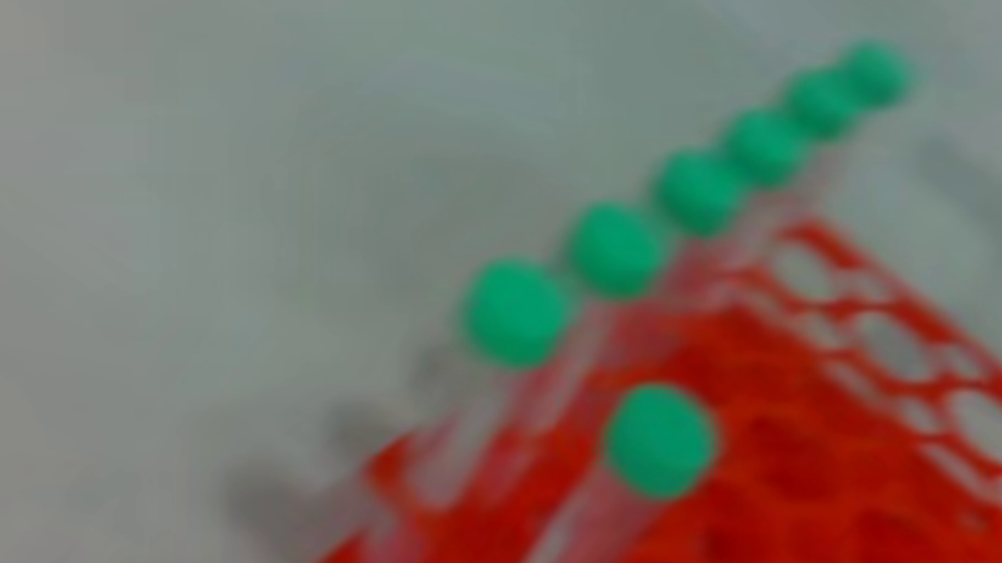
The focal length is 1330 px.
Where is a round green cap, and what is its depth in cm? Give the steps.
Pixel: (660, 434)
Endpoints: (614, 413), (708, 470)
Apparent size = sqrt((708 - 614)**2 + (470 - 413)**2) = 110 px
Actual size ~ 2.1 cm
Distance = focal length * actual size / apparent size = 1330 * 2.1 / 110 = 25.4 cm
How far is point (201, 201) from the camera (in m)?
0.415
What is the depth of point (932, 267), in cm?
55.5
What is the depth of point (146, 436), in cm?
35.3
